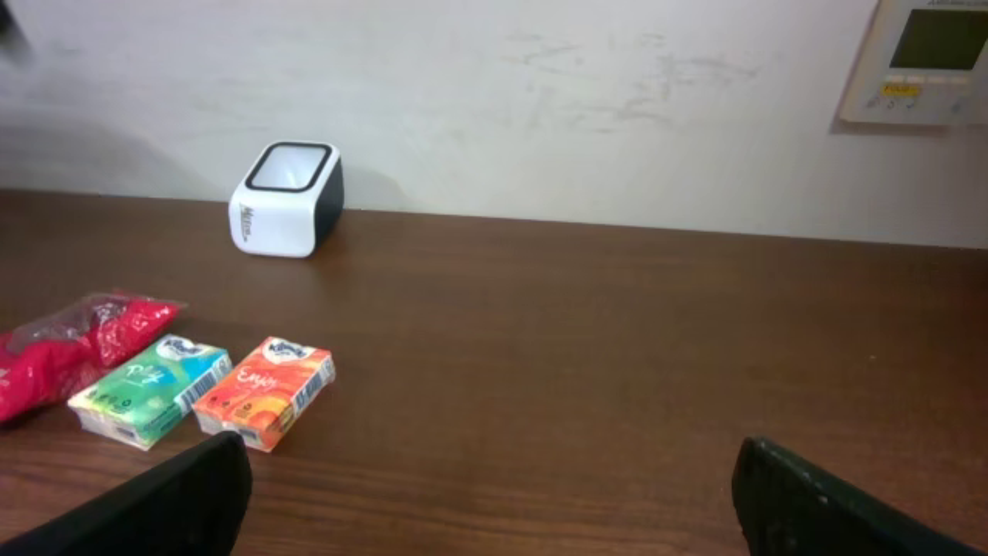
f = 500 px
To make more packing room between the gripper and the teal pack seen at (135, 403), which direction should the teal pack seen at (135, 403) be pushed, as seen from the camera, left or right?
left
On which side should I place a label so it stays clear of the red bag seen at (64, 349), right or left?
right
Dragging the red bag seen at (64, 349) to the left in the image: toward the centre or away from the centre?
away from the centre
